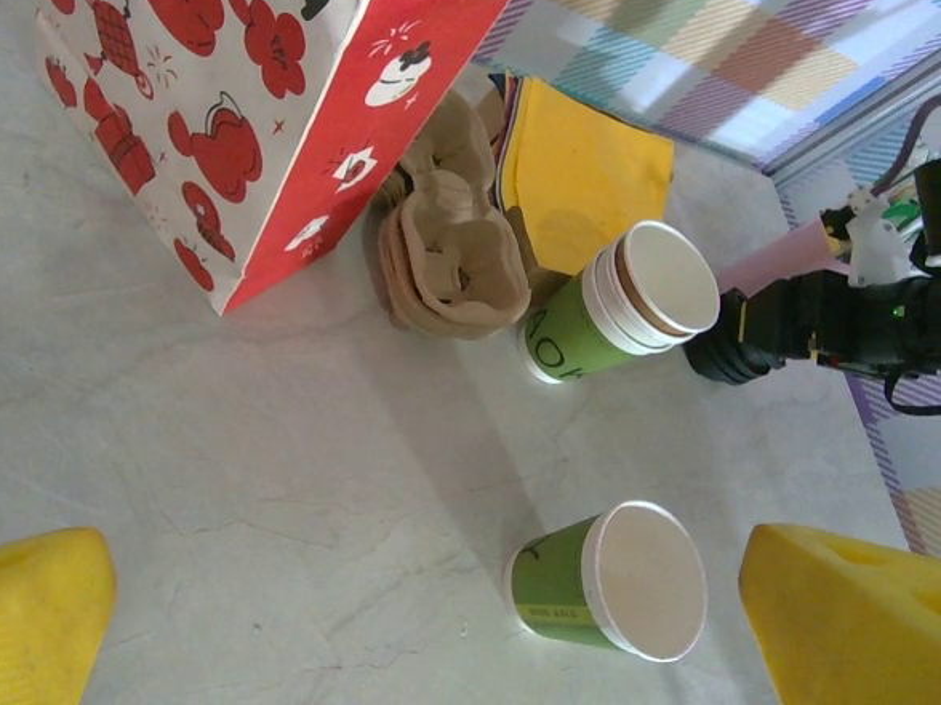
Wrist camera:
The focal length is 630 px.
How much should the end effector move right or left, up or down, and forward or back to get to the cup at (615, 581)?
right: 12.7 cm, then down: 25.6 cm, then forward: 22.3 cm
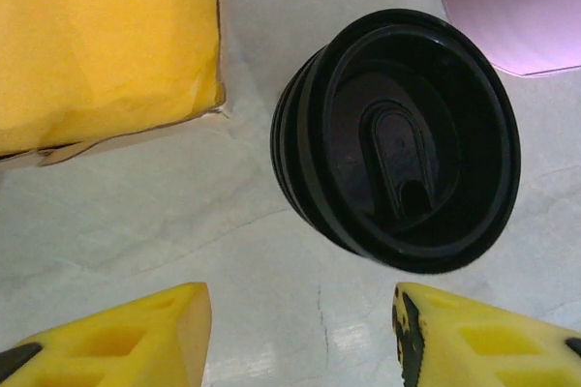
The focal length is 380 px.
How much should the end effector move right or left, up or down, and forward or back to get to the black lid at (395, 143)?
right: 3.8 cm, then up: 1.1 cm, then forward: 7.2 cm
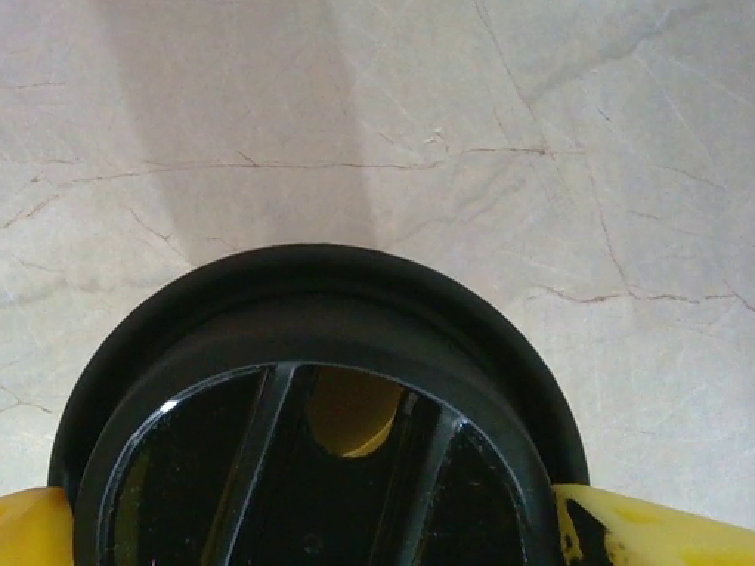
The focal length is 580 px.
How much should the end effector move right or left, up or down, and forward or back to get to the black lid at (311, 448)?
right: 0.1 cm, then up: 1.3 cm, then forward: 0.1 cm
